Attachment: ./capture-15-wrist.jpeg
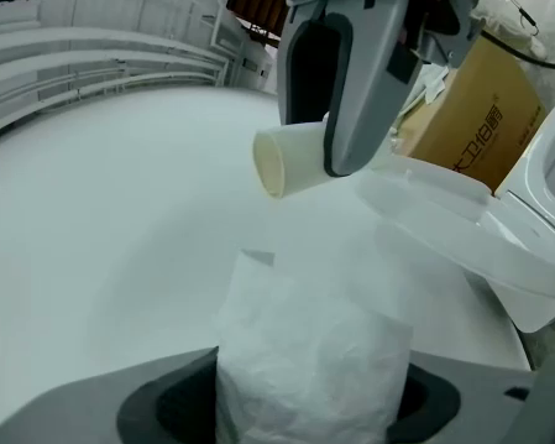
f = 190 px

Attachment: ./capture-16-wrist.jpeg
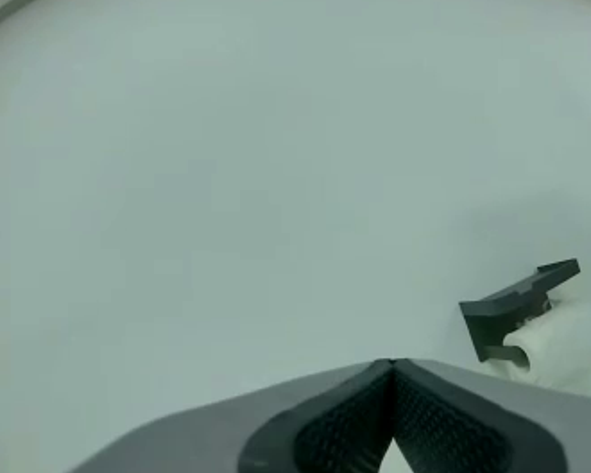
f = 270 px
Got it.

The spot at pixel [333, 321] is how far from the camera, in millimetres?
351
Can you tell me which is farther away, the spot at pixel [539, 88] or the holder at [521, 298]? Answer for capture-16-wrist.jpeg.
spot at pixel [539, 88]
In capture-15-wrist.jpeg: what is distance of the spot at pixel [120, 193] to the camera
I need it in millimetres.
308
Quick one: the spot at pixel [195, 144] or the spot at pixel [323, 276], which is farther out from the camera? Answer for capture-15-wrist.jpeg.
spot at pixel [195, 144]
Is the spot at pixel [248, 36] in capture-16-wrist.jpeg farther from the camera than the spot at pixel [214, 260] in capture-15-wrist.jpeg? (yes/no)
yes
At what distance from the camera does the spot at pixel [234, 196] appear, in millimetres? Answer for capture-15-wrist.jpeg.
386
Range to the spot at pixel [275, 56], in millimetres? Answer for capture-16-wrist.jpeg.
475
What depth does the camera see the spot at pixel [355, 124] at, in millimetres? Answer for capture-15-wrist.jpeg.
78
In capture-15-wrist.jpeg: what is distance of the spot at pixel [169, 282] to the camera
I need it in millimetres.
205
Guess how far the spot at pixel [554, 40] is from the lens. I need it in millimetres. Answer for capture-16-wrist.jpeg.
435
